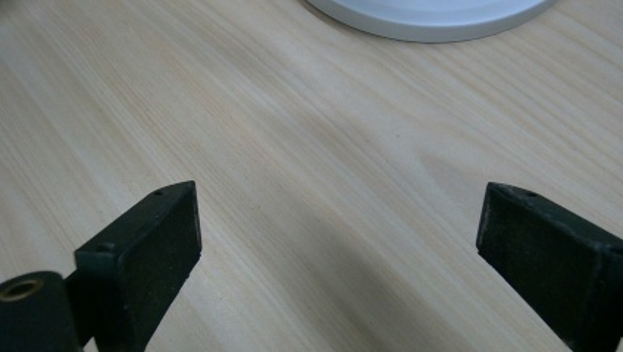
Need to know the nearer one: the spot at <329, 327> or the spot at <81, 22>.
=> the spot at <329, 327>
How much distance separates the camera from the spot at <500, 135>, in centimeters?
=> approx. 16.6cm
From the camera, how far is the spot at <419, 304>, in centimeters?
=> approx. 14.5cm
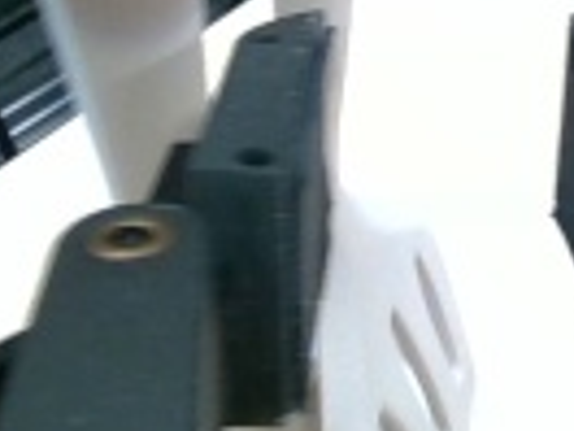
Need to know the nearer one: the spot at <484, 193> or the spot at <193, 302>.
=> the spot at <193, 302>
How much distance separates the camera from the spot at <63, 293>, in centimeters?
=> approx. 7.1cm
From the camera, how far is the spot at <467, 54>, in centimeters?
=> approx. 52.8cm
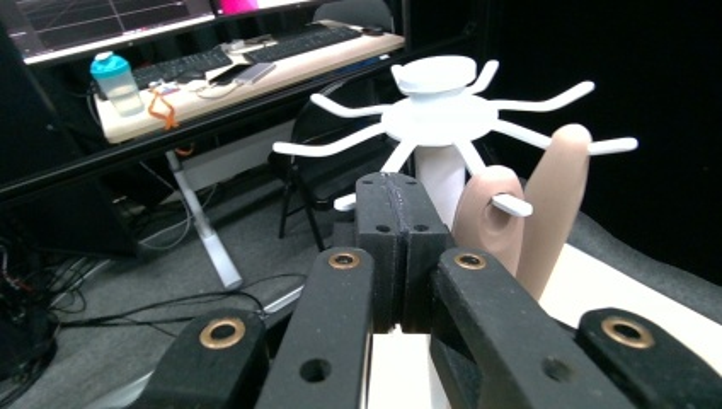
Need to know the nearer one: the spot at <624, 96> or the spot at <171, 190>.
=> the spot at <624, 96>
How much distance separates the camera from the spot at <584, 246>, in centimeters?
=> approx. 139.8cm
From the camera, how far is the spot at <72, 103>, in centimeters?
=> approx. 126.2cm
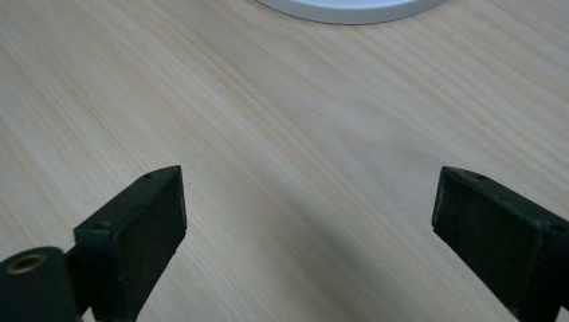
Need to know the nearer one: the spot at <446, 290> or the spot at <515, 305>.
=> the spot at <515, 305>
How much distance separates the camera from the spot at <517, 163>, in centimeters?
=> approx. 15.2cm
From the camera, how far is the spot at <534, 281>, in centimeters?
=> approx. 6.1cm
